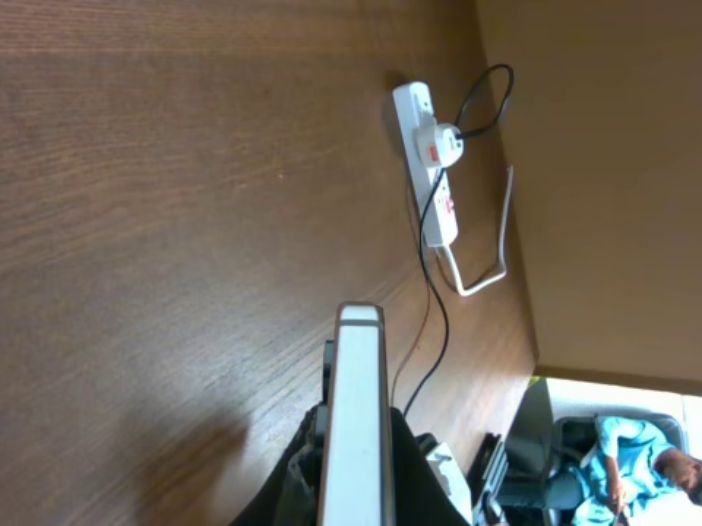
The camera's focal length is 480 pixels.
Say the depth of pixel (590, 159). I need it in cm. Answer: 85 centimetres
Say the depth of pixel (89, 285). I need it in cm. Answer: 27 centimetres
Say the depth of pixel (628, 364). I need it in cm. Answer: 93 centimetres
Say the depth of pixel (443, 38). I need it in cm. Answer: 72 centimetres
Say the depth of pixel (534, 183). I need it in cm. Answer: 92 centimetres
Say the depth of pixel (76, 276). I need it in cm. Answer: 27 centimetres
